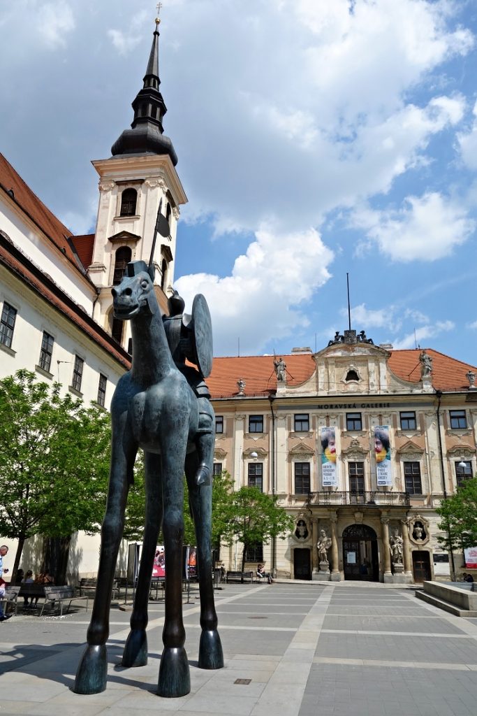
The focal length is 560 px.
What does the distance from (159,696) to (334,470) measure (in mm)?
36275

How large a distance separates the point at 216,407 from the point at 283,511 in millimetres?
10117

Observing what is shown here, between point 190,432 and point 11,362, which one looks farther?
point 11,362

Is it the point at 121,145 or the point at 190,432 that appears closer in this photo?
the point at 190,432

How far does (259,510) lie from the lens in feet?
122

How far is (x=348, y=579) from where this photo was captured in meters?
39.0

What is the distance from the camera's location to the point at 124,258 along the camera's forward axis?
136 ft

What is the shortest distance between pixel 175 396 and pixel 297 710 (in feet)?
12.1

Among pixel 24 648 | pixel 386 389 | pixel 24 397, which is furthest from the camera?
pixel 386 389

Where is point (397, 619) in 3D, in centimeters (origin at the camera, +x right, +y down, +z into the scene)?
(426, 699, 1500)

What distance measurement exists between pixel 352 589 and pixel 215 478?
1010cm

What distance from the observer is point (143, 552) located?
807 centimetres

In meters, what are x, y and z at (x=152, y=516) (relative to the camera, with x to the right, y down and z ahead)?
(-1.25, 2.30, 8.16)

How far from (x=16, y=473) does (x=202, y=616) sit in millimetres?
10338

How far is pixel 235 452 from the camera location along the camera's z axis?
4334 centimetres

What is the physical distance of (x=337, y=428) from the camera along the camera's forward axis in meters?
42.7

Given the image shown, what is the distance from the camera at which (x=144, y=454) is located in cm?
826

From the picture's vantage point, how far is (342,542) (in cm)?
3966

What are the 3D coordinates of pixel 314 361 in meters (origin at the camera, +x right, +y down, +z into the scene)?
(6.38, 0.32, 47.03)

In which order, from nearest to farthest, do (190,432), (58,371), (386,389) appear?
(190,432) → (58,371) → (386,389)

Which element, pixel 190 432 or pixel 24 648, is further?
pixel 24 648

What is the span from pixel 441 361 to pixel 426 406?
22.3 feet

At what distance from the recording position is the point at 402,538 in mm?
38812
